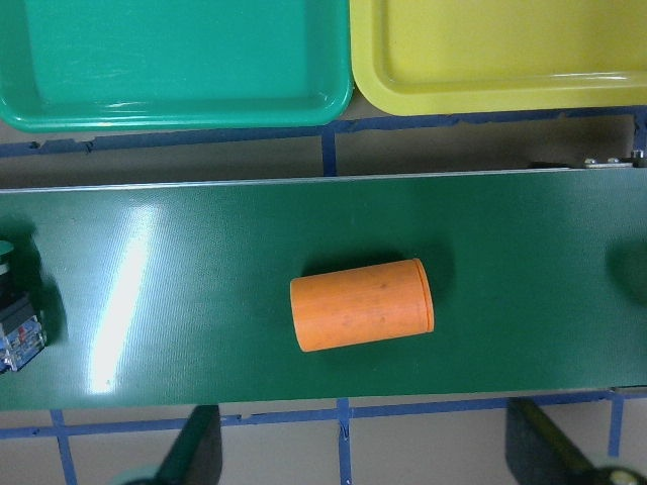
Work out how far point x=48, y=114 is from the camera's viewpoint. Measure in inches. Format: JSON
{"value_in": 13.0}

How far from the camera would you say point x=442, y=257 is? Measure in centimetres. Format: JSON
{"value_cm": 30.1}

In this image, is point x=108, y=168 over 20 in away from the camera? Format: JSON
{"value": false}

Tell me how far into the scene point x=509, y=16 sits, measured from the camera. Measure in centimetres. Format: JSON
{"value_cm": 33.2}

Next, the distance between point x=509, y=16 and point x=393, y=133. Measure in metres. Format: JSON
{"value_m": 0.114}

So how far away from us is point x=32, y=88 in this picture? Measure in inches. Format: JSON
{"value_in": 13.2}

